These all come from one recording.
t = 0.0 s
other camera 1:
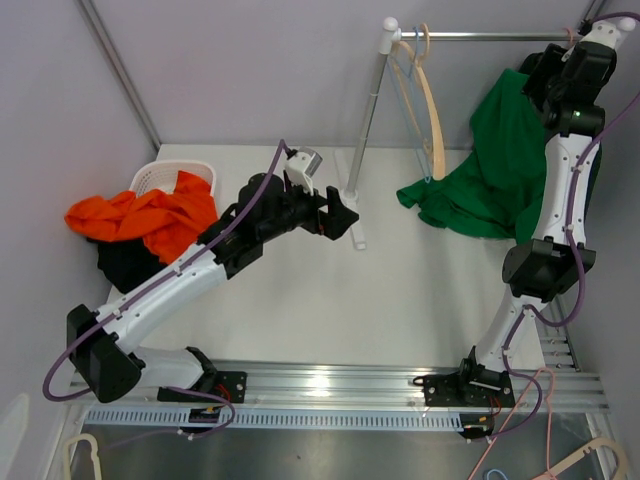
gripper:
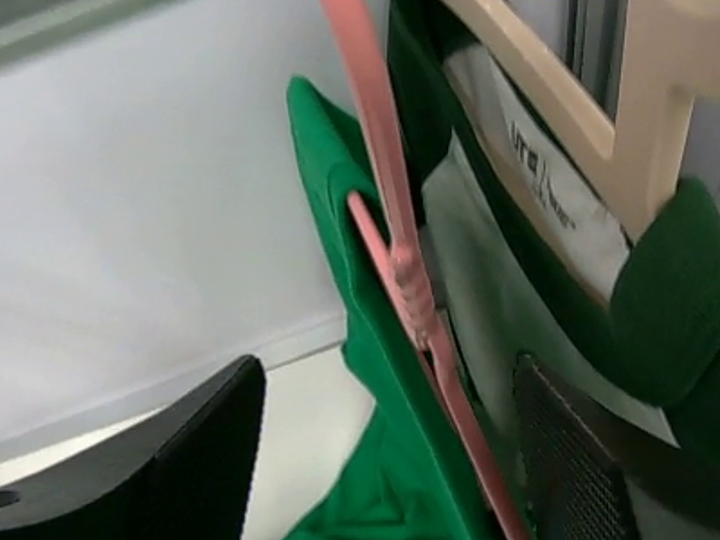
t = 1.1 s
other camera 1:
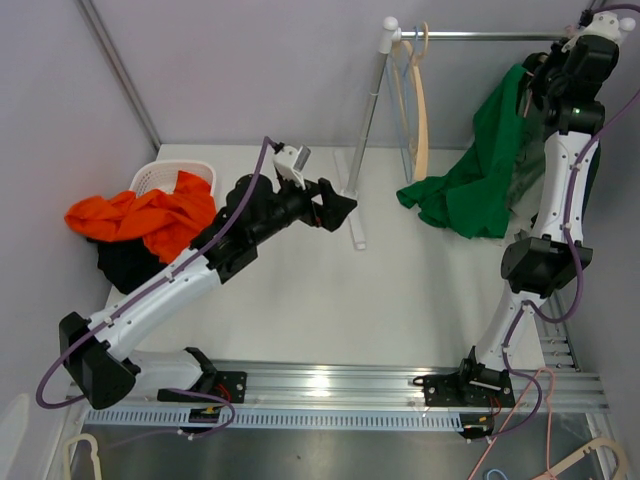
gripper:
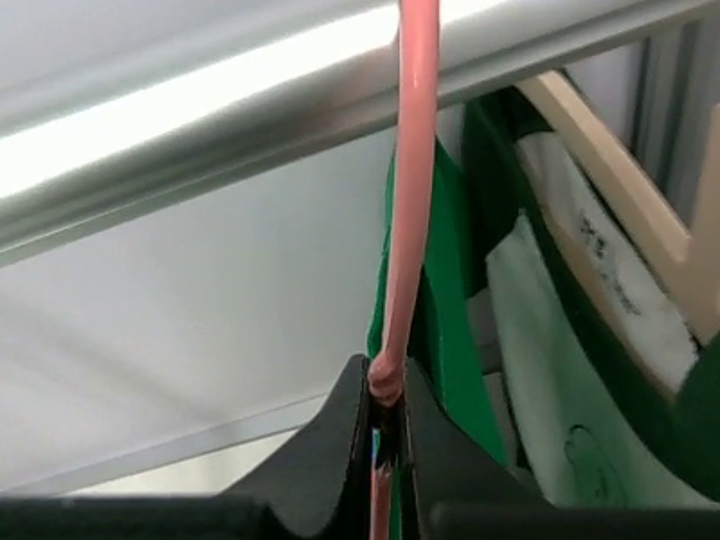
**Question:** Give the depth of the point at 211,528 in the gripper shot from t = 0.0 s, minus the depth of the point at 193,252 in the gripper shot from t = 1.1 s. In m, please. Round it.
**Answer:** -0.33 meters

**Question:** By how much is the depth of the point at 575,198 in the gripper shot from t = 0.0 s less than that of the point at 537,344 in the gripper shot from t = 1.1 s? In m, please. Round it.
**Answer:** 0.13 meters

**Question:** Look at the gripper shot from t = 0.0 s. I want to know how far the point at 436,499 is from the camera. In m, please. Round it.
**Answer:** 0.49 meters

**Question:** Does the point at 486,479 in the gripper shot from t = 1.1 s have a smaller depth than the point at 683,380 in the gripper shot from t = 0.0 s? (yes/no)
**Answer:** yes

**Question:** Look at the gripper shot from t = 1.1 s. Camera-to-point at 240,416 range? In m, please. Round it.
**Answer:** 0.62 meters

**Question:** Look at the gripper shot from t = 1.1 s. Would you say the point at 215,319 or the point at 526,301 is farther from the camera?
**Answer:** the point at 215,319

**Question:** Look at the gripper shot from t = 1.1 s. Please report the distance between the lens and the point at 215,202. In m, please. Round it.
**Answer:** 0.40 meters

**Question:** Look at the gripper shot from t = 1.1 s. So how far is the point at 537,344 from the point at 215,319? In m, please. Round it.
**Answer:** 0.24 meters

